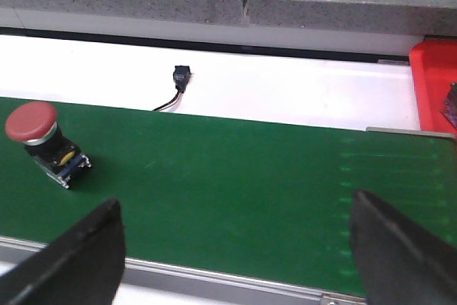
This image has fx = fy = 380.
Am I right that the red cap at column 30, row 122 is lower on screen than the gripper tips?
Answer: No.
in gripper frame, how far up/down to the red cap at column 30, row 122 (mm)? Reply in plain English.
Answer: The up/down move of the end effector in its own frame that lines it up with the red cap at column 30, row 122 is 33 mm down.
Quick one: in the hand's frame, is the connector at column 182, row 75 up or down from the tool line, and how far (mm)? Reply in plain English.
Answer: The up/down move of the end effector in its own frame that lines it up with the connector at column 182, row 75 is 50 mm down.
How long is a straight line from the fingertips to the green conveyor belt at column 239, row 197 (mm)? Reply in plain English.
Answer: Measured at the fingertips, my distance to the green conveyor belt at column 239, row 197 is 205 mm.
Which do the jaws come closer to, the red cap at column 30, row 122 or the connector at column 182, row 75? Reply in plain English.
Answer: Checking the red cap at column 30, row 122 against the connector at column 182, row 75, the one nearer my gripper is the red cap.
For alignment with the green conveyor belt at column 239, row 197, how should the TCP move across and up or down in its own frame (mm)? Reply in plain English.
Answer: To center the green conveyor belt at column 239, row 197 on the tool axis, the gripper moves 1 mm to the right and 102 mm down.
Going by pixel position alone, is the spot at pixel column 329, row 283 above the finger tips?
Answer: No.
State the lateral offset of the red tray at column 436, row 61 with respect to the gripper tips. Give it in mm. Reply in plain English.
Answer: The side-to-side move that centers the gripper on the red tray at column 436, row 61 is 245 mm to the right.
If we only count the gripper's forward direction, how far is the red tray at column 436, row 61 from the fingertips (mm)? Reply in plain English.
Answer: To be level with the red tray at column 436, row 61, the gripper must still advance 374 mm.
